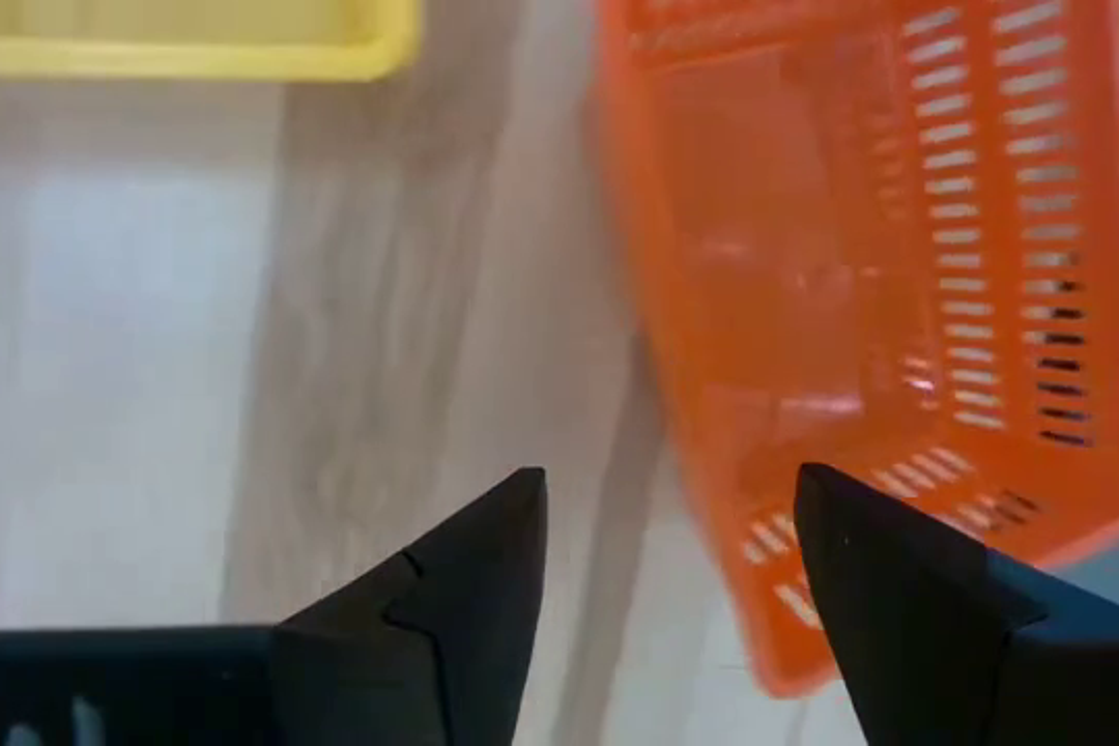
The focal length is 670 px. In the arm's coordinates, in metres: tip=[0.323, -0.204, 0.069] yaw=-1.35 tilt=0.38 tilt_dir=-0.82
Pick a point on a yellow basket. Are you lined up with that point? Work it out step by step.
Yellow basket: at (241, 30)
Spot straight below the gripper: (558, 409)
Gap right in the picture ≈ -0.068 m
Gap up in the picture ≈ 0.088 m
Picture right, in the arm's axes = (cos(yaw), sin(yaw)) = (cos(-1.35), sin(-1.35)) = (0.219, -0.976)
Picture up, in the arm's axes = (-sin(yaw), cos(yaw)) = (0.976, 0.219)
Move = gap right × picture right + gap up × picture up = -0.068 × (0.219, -0.976) + 0.088 × (0.976, 0.219) = (0.071, 0.086) m
Goal = tip + move = (0.323, -0.204) + (0.071, 0.086) = (0.394, -0.118) m
Length of the move = √(0.071² + 0.086²) = 0.112 m
Lined up (within 0.02 m)? 0.112 ≥ 0.02, so no
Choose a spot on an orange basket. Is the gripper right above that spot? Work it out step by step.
Orange basket: at (877, 162)
Spot straight below the gripper: (558, 409)
Gap right in the picture ≈ 0.093 m
Gap up in the picture ≈ 0.066 m
Picture right, in the arm's axes = (cos(yaw), sin(yaw)) = (cos(-1.35), sin(-1.35)) = (0.219, -0.976)
Picture up, in the arm's axes = (-sin(yaw), cos(yaw)) = (0.976, 0.219)
Move = gap right × picture right + gap up × picture up = 0.093 × (0.219, -0.976) + 0.066 × (0.976, 0.219) = (0.085, -0.076) m
Goal = tip + move = (0.323, -0.204) + (0.085, -0.076) = (0.408, -0.280) m
Length of the move = √(0.085² + (-0.076)²) = 0.114 m
Lined up (within 0.02 m)? 0.114 ≥ 0.02, so no
